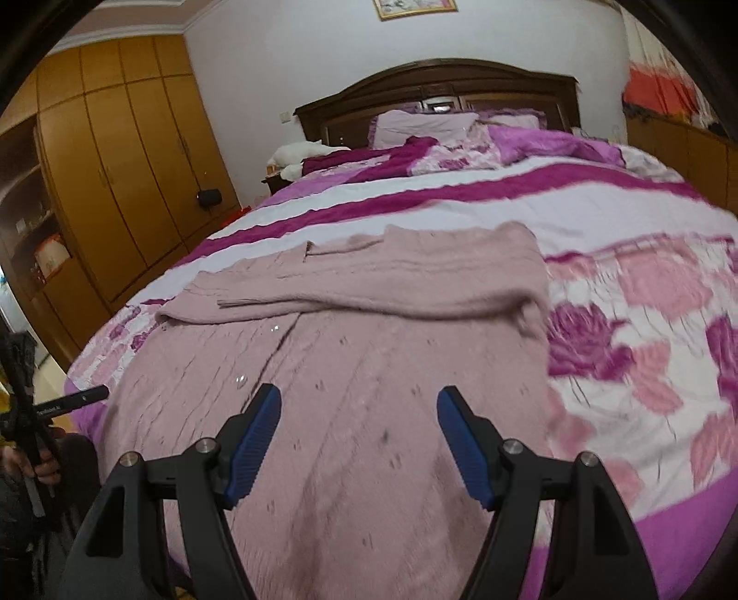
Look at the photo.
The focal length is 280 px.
Prompt: Pixel 547,301 is how far from the camera? (Unit: metres) Digits only.
Response: 0.185

Prompt: Along the viewing direction, how far away is pixel 432,378? (Unit: metres) Digits only.
Response: 0.180

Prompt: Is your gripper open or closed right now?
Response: It is open

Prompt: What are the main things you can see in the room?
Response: Bed, pink knit garment, pillows, wardrobe, headboard

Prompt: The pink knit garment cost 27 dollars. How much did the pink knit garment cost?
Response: 27 dollars

Prompt: What distance separates the dark wooden headboard at 437,82 from the camera? (Unit: metres) Digits only.
Response: 1.349

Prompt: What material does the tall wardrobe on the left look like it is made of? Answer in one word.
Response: Wood

